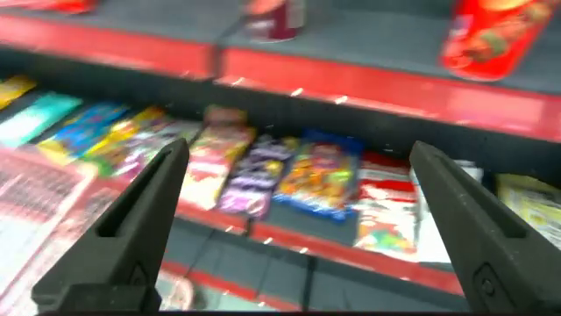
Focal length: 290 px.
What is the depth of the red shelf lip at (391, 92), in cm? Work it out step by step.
Physical size ≈ 4.1 cm
Endpoints: (388, 112), (395, 71)
Size in pixels = sqrt((395 - 388)^2 + (112 - 71)^2) = 42 px
Distance = focal length * physical size / size in pixels = 290 * 4.1 / 42 = 28.3 cm
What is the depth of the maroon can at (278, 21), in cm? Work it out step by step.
Physical size ≈ 6.5 cm
Endpoints: (248, 21), (304, 21)
Size in pixels = 304 - 248 = 56 px
Distance = focal length * physical size / size in pixels = 290 * 6.5 / 56 = 33.7 cm
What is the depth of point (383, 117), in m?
0.682
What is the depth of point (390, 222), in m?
0.603
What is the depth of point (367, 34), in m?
0.346
